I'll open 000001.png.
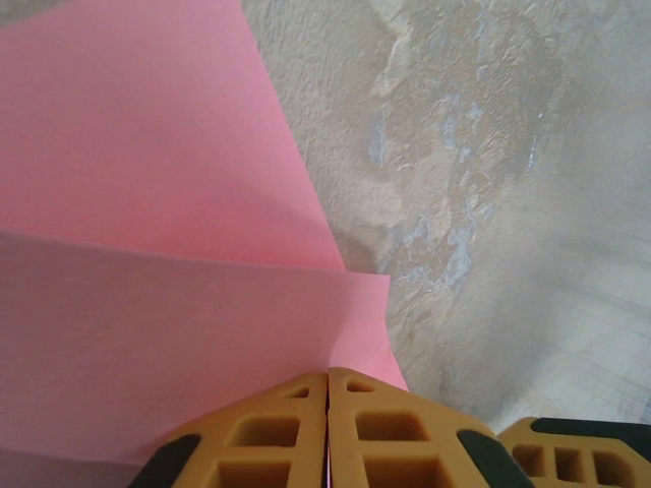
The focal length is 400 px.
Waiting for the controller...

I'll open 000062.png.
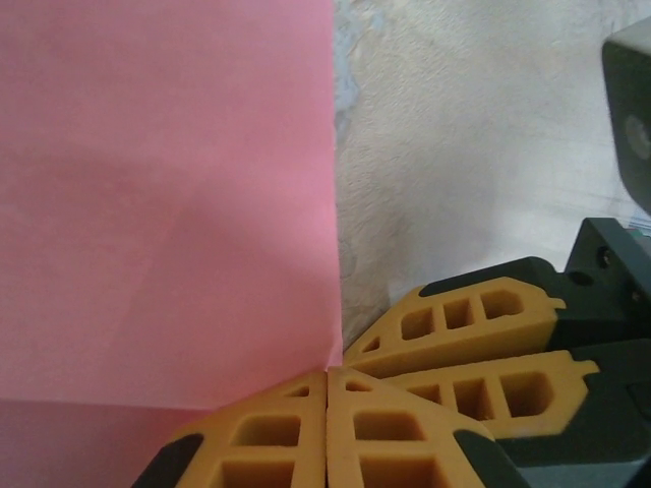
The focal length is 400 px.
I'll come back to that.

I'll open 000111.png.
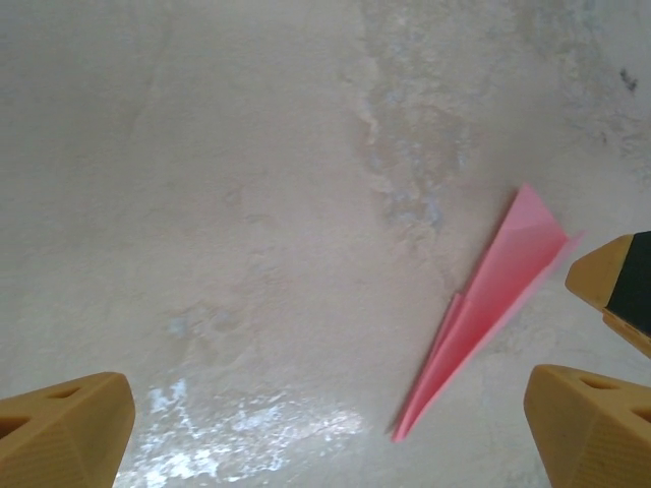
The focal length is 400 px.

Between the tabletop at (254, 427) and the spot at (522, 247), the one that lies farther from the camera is the spot at (522, 247).
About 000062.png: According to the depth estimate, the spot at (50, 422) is 60mm from the camera.
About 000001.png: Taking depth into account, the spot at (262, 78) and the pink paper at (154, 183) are 23mm apart.
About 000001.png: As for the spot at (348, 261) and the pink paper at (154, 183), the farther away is the spot at (348, 261).
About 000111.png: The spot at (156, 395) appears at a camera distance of 167mm.
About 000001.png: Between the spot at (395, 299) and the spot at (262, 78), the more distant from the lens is the spot at (395, 299).
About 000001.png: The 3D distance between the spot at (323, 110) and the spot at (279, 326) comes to 42mm.
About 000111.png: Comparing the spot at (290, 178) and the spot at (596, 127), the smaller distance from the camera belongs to the spot at (290, 178).
